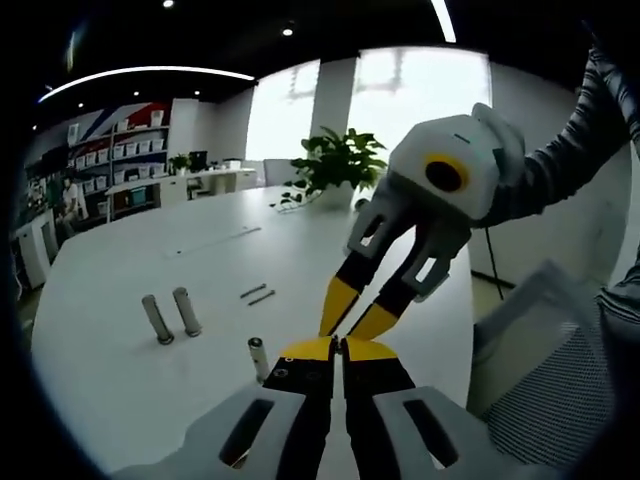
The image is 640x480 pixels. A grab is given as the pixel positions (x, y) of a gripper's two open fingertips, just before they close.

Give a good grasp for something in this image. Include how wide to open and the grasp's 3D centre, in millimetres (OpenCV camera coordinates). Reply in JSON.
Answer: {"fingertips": [[171, 316], [200, 306]], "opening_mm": 43, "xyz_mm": [-182, 82, 207]}

